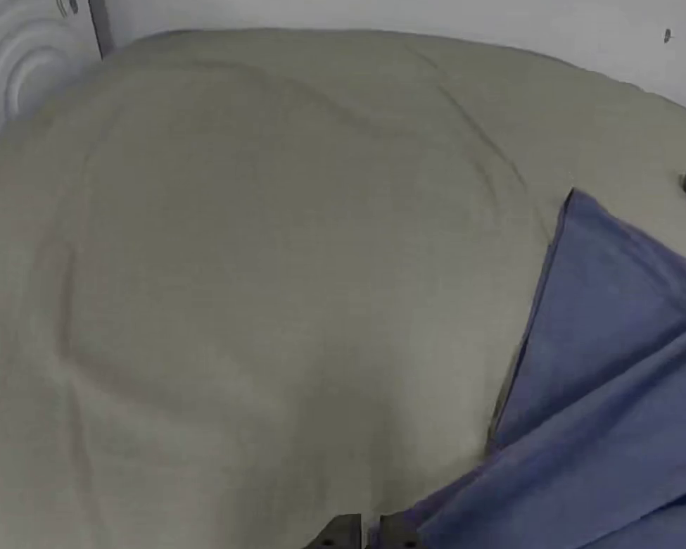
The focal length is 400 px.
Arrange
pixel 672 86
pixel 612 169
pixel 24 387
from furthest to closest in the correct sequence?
pixel 672 86, pixel 612 169, pixel 24 387

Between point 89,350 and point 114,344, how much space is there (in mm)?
18

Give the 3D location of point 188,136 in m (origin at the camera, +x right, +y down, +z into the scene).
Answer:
(-0.162, -0.151, 0.396)

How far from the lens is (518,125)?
0.428m

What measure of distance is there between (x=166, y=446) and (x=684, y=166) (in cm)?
68.4

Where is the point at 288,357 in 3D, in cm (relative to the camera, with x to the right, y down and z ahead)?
(-2.9, 4.2, 20.2)

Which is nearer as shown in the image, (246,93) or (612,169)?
(612,169)

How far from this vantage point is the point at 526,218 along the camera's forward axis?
289mm

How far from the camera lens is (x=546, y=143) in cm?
39.8

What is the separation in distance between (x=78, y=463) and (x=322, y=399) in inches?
5.24

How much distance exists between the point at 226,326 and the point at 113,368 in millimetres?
70

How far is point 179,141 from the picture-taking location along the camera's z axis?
0.391m

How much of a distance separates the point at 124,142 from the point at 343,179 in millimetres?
274

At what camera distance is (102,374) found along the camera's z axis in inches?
7.68

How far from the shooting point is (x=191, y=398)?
18.5 centimetres

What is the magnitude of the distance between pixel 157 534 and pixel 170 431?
51 millimetres

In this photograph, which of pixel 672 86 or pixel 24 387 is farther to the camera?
pixel 672 86

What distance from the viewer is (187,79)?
1.828ft

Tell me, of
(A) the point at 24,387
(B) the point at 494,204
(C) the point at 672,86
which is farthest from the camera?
(C) the point at 672,86

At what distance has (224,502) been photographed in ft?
0.488

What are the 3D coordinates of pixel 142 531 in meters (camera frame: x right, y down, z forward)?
(-0.093, 0.108, 0.138)

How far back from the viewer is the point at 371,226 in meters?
0.277
